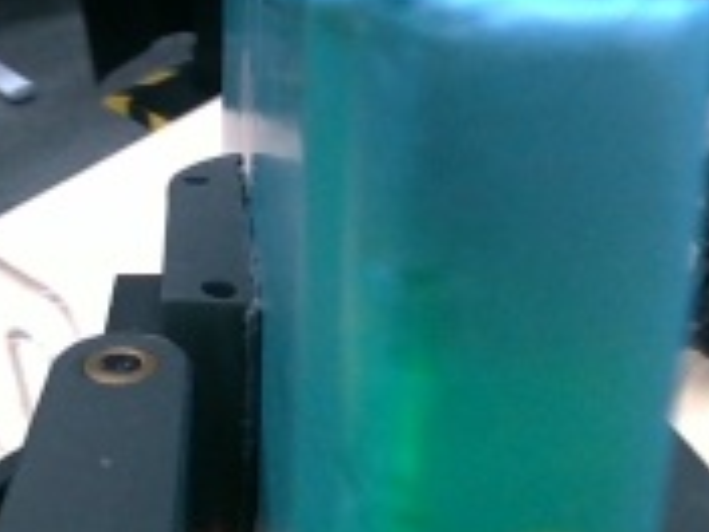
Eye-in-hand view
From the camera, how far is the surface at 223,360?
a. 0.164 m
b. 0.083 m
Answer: b.
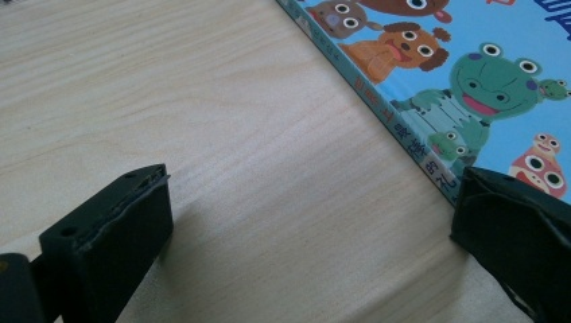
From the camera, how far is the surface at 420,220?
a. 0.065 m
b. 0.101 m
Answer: b.
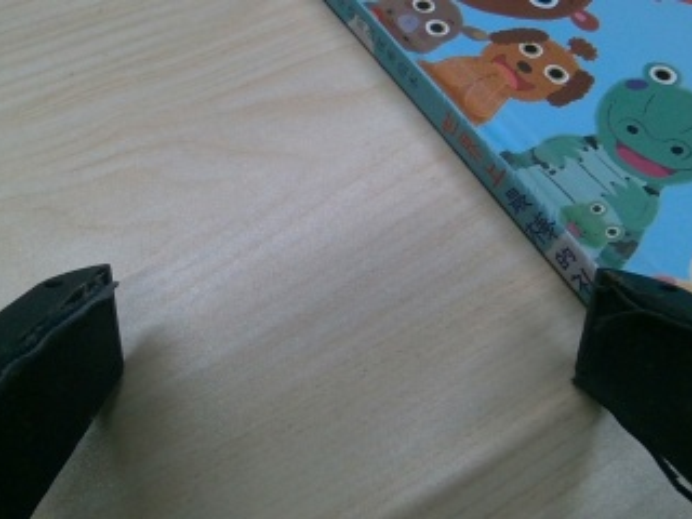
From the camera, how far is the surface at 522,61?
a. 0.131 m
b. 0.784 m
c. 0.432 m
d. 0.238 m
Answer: a.
